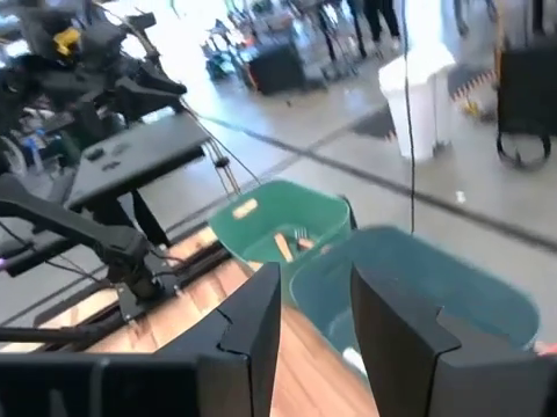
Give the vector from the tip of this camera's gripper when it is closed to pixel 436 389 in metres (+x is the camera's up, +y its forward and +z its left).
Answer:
(-0.009, -0.052, -0.012)

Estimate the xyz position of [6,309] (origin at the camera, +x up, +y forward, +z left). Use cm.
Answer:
(-69.9, 258.3, 186.9)

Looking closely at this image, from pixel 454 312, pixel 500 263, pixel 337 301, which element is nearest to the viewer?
pixel 454 312

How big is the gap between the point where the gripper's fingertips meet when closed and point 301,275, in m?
0.436

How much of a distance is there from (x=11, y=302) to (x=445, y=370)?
3272 millimetres

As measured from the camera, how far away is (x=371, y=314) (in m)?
0.084

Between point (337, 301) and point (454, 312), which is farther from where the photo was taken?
point (337, 301)

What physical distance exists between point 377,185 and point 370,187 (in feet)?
0.150

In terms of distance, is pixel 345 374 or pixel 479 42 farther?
pixel 479 42

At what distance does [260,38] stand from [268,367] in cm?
546.3

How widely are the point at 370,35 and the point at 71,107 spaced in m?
5.020

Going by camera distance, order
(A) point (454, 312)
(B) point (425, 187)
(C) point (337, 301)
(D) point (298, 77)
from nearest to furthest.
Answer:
(A) point (454, 312) < (C) point (337, 301) < (B) point (425, 187) < (D) point (298, 77)

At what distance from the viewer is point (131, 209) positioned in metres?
1.286

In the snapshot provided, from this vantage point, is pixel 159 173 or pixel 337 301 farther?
pixel 159 173

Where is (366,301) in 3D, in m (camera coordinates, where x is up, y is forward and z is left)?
(-0.022, 0.088, -0.021)

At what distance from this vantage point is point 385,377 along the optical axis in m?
0.077

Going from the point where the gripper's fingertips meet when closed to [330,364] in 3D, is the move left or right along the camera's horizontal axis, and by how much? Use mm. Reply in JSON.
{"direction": "right", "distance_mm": 62}

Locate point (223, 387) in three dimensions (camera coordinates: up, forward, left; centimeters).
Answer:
(-2.0, 4.2, 0.6)

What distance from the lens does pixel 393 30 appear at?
4634 millimetres

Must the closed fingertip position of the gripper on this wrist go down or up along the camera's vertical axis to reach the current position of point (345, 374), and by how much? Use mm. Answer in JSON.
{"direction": "down", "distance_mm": 210}

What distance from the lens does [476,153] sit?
7.801 feet

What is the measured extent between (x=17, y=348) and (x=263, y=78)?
4.469 meters

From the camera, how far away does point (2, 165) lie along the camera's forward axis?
65.8 centimetres

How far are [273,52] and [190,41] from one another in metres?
1.170

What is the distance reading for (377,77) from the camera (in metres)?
4.255

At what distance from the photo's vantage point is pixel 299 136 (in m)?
3.637

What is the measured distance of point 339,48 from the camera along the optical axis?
5.035m
